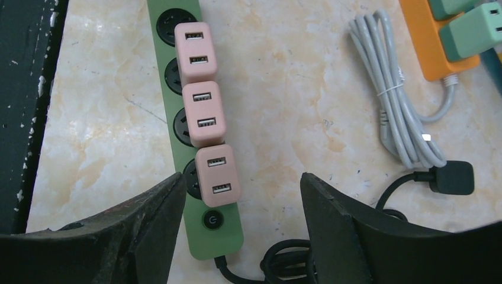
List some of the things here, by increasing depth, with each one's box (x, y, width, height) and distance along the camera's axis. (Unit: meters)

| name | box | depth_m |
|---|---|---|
| pink USB charger | [195, 144, 47, 63] | 0.169 |
| pink USB charger | [182, 81, 45, 67] | 0.173 |
| pink USB charger | [175, 22, 42, 65] | 0.177 |
| green power strip | [147, 0, 96, 260] | 0.208 |
| coiled black cable | [215, 239, 102, 45] | 0.235 |
| green USB charger | [439, 2, 63, 60] | 0.248 |
| coiled white cable | [349, 9, 109, 160] | 0.253 |
| black power plug | [429, 161, 46, 34] | 0.258 |
| coiled black cable | [375, 172, 42, 50] | 0.266 |
| orange power strip | [400, 0, 80, 81] | 0.297 |

